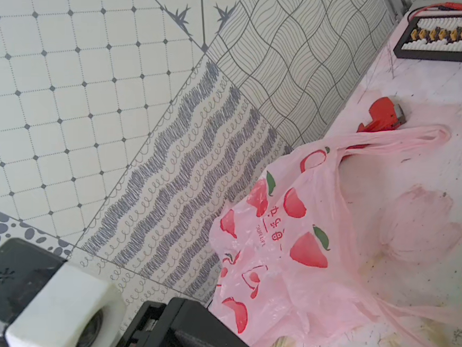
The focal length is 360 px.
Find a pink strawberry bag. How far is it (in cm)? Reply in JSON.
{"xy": [291, 290], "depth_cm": 44.7}
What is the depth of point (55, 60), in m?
0.46
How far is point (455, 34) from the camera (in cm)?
54.3
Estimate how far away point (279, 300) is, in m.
0.47
